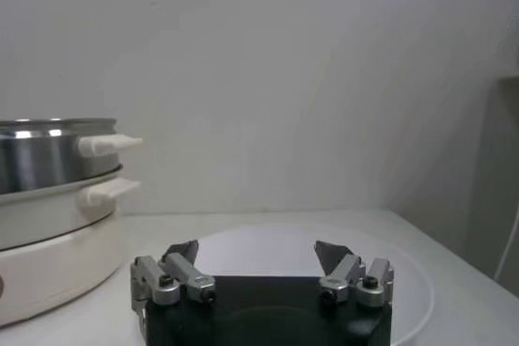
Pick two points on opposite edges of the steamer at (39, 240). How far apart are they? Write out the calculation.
True span: about 20.7 cm
Opposite edges: (39, 120), (39, 313)
Apparent span = 313 - 120 = 193 px
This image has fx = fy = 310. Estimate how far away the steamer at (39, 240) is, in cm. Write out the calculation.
Depth = focal length * true span / apparent span = 310 * 20.7 / 193 = 33.2 cm
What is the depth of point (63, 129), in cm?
34.3
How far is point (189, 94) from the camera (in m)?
0.670
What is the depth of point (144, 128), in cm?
68.9
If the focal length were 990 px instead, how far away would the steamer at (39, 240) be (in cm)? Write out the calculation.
Depth = focal length * true span / apparent span = 990 * 20.7 / 193 = 106.2 cm
